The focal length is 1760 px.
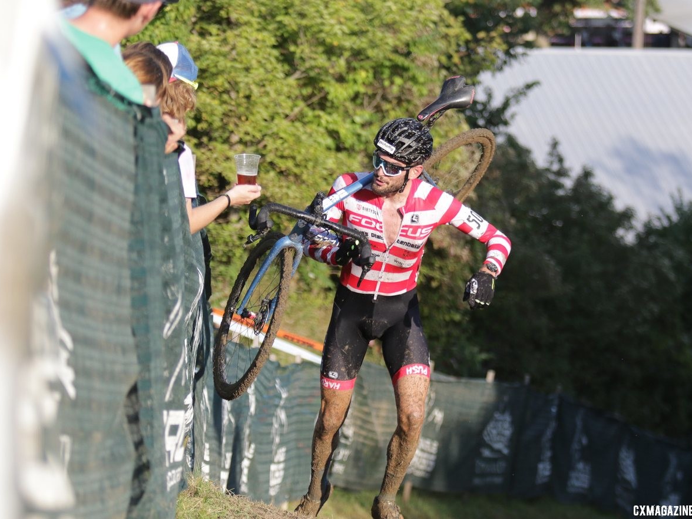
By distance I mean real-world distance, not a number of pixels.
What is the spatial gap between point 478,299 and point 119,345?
585 cm

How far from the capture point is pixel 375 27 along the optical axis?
2497 cm

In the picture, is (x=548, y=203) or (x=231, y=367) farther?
(x=548, y=203)

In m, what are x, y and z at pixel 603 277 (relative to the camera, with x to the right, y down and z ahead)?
(6.71, 0.46, 45.87)

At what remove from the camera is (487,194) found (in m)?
34.7

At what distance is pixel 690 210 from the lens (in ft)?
189

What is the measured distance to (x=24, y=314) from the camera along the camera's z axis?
4243 mm

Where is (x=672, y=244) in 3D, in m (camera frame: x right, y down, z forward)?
(9.63, -0.45, 51.96)

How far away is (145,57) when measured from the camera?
713cm

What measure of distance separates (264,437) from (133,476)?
11728 millimetres

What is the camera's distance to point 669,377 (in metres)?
46.5

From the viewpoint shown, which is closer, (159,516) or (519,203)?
(159,516)

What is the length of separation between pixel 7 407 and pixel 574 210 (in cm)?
4364

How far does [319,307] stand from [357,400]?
528 cm

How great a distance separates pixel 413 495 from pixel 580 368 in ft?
65.3

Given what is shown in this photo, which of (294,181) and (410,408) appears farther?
(294,181)

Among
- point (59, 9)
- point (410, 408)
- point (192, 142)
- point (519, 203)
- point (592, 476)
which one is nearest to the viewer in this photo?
point (59, 9)

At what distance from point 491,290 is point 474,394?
1586 cm

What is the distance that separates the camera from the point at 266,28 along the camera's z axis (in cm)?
2327

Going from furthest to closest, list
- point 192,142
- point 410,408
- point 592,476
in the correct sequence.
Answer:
point 592,476
point 192,142
point 410,408

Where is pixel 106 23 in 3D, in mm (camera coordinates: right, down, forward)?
(-814, -804, 5997)

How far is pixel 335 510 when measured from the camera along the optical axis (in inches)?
852

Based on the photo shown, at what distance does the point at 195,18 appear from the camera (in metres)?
23.5
